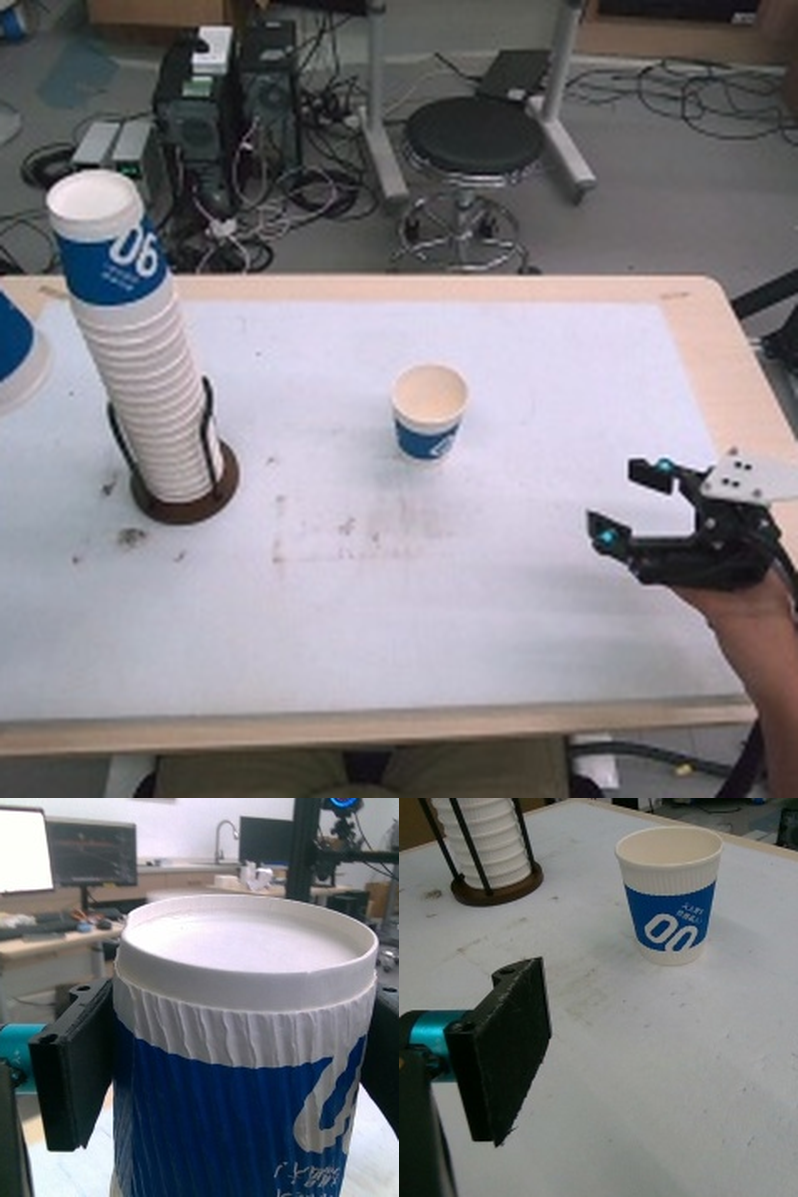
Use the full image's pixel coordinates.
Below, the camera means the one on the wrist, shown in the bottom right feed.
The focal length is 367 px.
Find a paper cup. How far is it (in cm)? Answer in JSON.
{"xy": [672, 890], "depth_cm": 25.4}
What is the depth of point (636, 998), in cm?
28.3
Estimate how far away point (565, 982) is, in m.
0.30
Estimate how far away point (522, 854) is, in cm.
41.8
